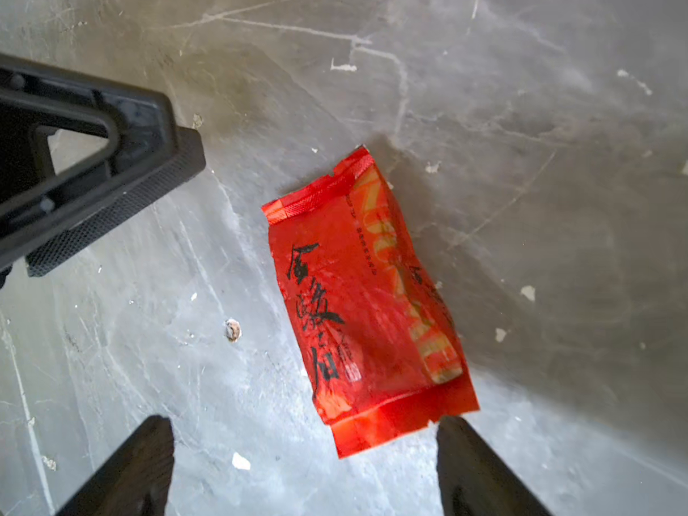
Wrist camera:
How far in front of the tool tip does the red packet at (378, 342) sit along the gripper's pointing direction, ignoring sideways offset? 3.8 centimetres
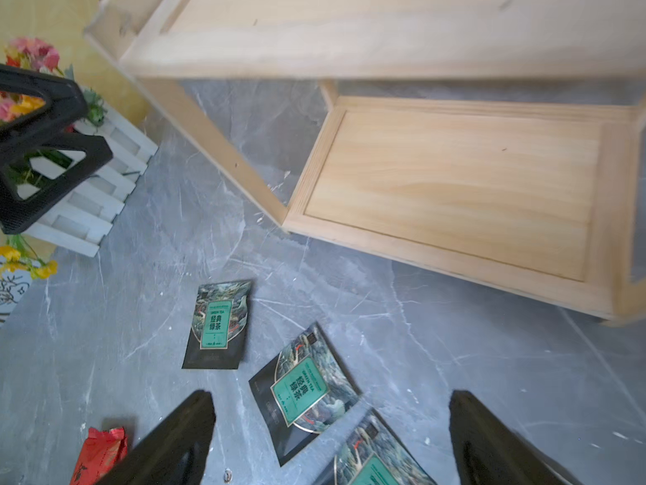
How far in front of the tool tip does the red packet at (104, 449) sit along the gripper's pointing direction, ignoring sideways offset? 11.4 centimetres
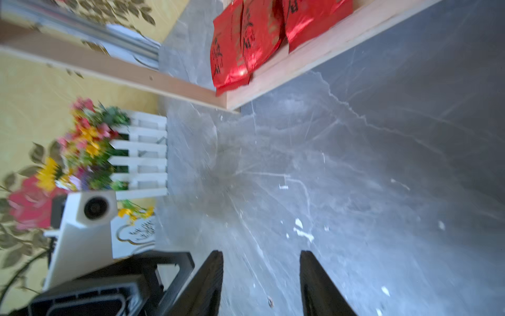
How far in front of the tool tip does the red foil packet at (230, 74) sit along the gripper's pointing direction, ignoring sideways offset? 17.8 centimetres
